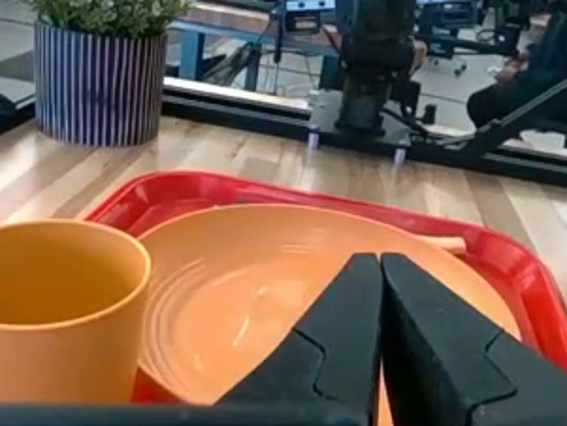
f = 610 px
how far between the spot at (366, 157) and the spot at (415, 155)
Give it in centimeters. 6.3
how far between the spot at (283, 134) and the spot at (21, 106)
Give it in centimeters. 29.6
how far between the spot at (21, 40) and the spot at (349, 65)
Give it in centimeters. 402.9
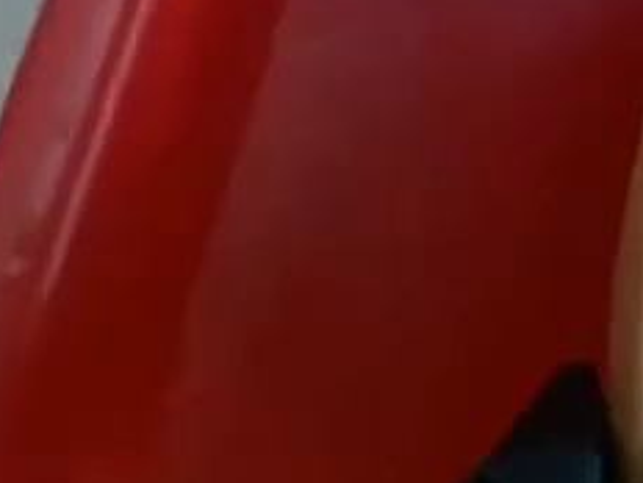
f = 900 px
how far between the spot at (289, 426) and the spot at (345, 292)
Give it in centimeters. 1.7
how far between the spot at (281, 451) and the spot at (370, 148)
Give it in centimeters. 3.8
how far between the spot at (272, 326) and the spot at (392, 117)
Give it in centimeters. 3.0
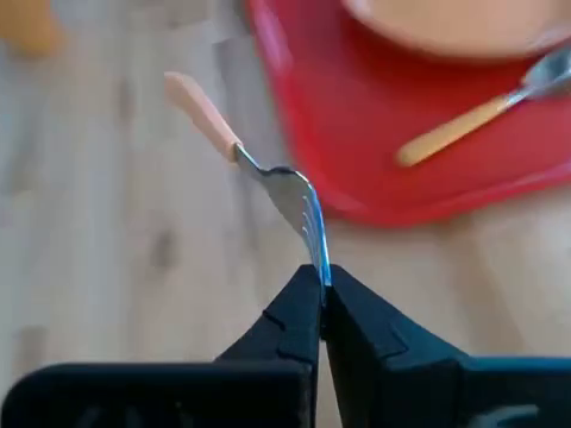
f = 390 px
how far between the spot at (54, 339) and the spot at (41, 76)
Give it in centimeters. 29.8
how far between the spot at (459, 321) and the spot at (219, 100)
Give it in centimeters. 27.8
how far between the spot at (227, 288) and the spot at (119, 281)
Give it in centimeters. 8.7
